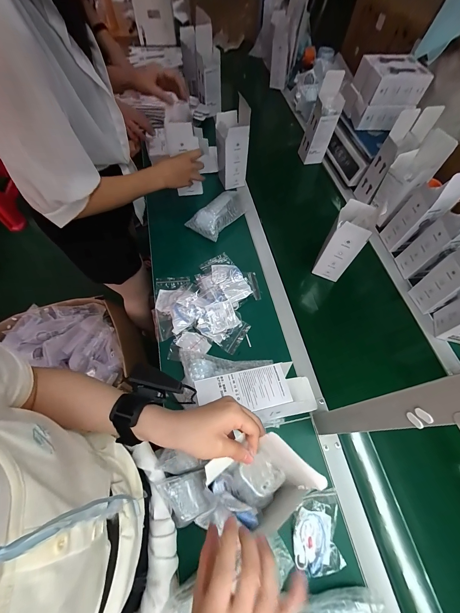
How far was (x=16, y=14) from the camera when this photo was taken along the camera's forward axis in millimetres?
313

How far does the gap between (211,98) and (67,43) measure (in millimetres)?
760

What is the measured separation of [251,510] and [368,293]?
953 millimetres

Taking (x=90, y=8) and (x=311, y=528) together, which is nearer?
(x=311, y=528)

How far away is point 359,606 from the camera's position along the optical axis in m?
0.38

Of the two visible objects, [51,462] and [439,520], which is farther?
[439,520]

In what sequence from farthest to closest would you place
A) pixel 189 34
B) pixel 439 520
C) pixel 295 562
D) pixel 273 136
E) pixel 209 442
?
pixel 273 136, pixel 189 34, pixel 439 520, pixel 295 562, pixel 209 442

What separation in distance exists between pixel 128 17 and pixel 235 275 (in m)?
1.90

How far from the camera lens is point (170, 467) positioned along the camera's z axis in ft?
1.42

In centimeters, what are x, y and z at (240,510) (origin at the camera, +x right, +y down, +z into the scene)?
(1.3, 24.2, 30.6)

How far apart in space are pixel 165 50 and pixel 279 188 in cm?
96.9

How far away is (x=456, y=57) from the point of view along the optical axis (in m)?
0.75

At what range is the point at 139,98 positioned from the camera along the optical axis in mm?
902

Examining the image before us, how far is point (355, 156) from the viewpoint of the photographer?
2.740 ft

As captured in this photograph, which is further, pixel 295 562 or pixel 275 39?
pixel 275 39

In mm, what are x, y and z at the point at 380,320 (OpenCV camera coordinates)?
(596, 57, 1025)

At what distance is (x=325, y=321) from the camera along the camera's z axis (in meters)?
1.18

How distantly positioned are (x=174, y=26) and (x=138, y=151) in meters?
0.60

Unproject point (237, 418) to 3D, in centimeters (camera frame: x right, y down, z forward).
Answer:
(0.8, 12.1, 28.0)

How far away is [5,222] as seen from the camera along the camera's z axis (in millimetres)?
1628

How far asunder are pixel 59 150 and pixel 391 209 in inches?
31.45

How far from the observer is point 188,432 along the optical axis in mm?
272

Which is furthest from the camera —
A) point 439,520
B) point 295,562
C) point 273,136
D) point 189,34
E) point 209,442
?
point 273,136
